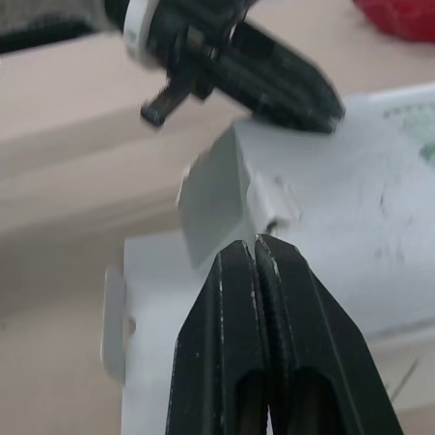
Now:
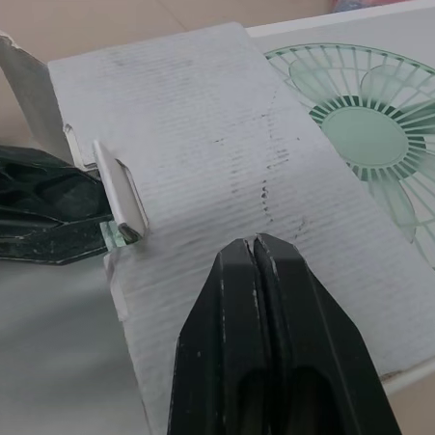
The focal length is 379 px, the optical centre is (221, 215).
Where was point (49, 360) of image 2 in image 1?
hidden
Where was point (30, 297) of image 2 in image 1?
hidden
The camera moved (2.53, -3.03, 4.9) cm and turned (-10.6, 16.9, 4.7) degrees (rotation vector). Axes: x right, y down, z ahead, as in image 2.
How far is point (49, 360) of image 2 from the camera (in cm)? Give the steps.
In image 1: hidden, so can't triangulate
Depth ≈ 16.4 cm
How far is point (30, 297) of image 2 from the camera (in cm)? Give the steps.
In image 1: hidden, so can't triangulate
Depth ≈ 17.8 cm
